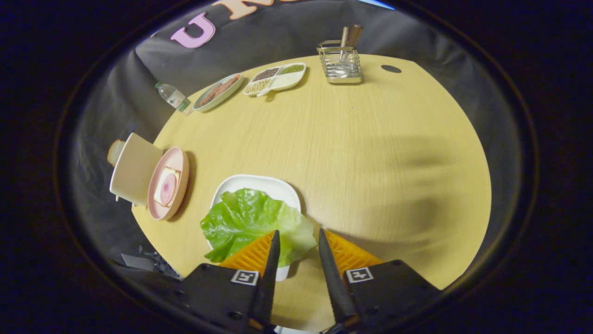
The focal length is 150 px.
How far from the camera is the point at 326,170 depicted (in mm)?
199

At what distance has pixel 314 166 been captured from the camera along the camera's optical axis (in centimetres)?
20.6

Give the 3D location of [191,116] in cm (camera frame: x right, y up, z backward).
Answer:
(-41.6, 24.8, -42.8)

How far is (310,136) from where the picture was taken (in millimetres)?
229

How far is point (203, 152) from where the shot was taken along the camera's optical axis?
294 mm

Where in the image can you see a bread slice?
[115, 150]

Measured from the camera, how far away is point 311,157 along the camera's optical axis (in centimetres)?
21.3

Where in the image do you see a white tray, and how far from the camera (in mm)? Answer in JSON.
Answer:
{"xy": [260, 180], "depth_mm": 208}

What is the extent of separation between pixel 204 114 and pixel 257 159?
34.4 cm

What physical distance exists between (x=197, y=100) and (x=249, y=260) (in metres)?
0.610

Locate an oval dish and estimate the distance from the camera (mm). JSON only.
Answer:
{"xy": [217, 91], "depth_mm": 393}

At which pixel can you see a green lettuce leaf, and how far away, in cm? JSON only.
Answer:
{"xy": [246, 218], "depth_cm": 17.5}

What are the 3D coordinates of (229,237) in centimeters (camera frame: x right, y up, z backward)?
(-9.0, -9.4, -16.3)

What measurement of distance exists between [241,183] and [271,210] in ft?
0.255

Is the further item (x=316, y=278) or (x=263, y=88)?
(x=263, y=88)

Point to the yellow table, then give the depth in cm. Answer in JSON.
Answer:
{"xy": [371, 152], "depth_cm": 19.0}

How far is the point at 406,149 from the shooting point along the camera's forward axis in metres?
0.175

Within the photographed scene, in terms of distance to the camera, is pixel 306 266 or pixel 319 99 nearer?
pixel 306 266

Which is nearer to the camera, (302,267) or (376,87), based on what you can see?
(302,267)

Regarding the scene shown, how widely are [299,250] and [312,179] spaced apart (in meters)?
0.104

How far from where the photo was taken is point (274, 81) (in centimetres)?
31.0

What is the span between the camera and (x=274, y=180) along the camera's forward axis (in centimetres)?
19.7

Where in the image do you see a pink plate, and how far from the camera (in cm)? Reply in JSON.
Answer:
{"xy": [184, 172], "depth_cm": 24.9}
